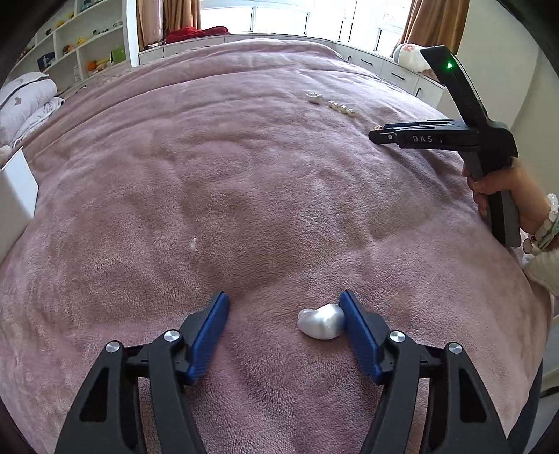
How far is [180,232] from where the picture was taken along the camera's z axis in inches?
5.08

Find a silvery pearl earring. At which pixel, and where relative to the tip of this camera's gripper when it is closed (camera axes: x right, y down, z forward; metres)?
[321,321], offset (0.020, 0.005, -0.032)

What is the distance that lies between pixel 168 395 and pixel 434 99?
1618mm

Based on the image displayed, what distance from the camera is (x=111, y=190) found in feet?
0.474

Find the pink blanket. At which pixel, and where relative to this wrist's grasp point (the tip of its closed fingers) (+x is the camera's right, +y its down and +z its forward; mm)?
[209, 181], offset (-55, -81, 25)

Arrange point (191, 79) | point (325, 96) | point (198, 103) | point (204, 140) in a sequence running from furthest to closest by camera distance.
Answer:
point (191, 79)
point (325, 96)
point (198, 103)
point (204, 140)

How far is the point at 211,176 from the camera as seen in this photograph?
15.9 centimetres

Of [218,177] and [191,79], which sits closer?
[218,177]

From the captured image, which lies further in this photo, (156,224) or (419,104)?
(419,104)

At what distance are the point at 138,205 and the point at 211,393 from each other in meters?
0.140

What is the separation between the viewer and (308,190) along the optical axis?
0.157 meters

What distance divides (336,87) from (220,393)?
0.468 meters

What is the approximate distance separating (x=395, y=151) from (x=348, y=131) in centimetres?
6.1

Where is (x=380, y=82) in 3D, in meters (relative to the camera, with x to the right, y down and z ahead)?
(0.294, -0.470, 0.456)

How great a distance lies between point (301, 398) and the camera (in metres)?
0.078

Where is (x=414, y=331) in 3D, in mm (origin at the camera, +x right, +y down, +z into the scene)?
(77, 53, 99)

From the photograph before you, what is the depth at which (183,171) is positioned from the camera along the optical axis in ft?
0.529

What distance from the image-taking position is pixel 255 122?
213 millimetres

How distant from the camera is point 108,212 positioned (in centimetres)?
13.1
